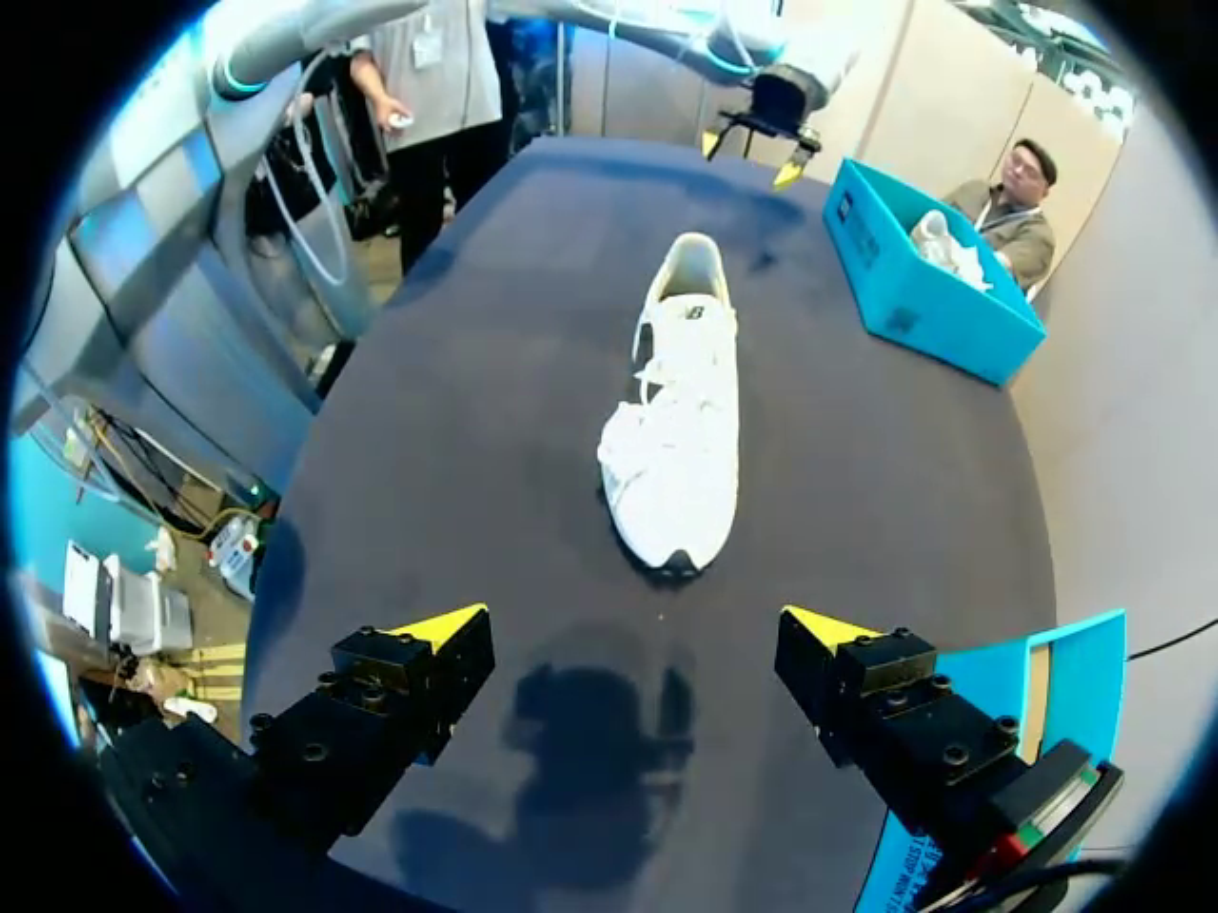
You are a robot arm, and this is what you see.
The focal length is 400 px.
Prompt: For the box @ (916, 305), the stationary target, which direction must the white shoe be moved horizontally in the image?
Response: right

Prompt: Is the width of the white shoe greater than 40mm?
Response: yes

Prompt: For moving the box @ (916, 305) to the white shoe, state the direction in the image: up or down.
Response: down

